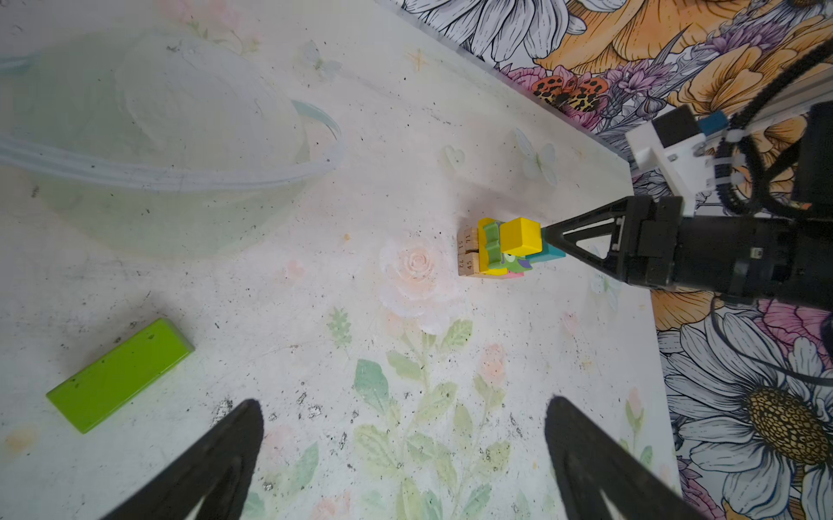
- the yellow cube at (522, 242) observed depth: 11.6 in
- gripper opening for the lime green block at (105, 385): 1.1 in
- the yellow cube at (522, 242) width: 1.6 in
